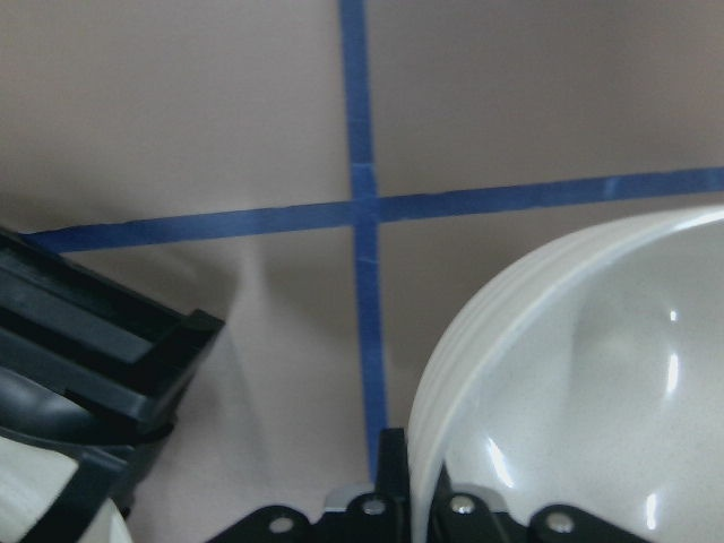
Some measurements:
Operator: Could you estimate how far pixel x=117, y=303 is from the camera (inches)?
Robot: about 7.5 in
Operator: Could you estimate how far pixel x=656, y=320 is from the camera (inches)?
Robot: about 7.3 in
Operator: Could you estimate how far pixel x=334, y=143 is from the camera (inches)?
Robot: about 8.0 in
